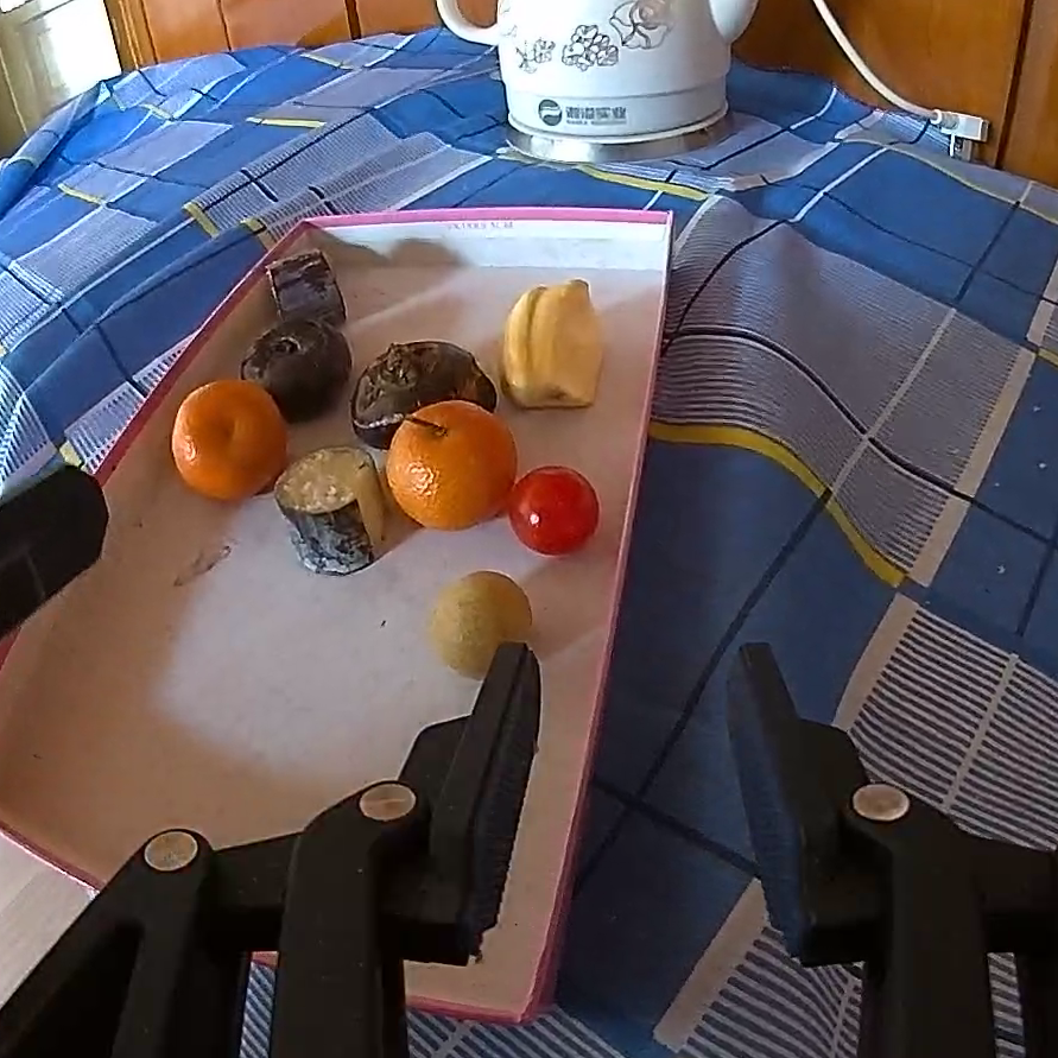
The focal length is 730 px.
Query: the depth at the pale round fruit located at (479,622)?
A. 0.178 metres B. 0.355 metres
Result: A. 0.178 metres
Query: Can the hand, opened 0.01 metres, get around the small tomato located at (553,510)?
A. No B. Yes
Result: A. No
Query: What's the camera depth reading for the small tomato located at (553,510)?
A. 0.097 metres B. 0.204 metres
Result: B. 0.204 metres
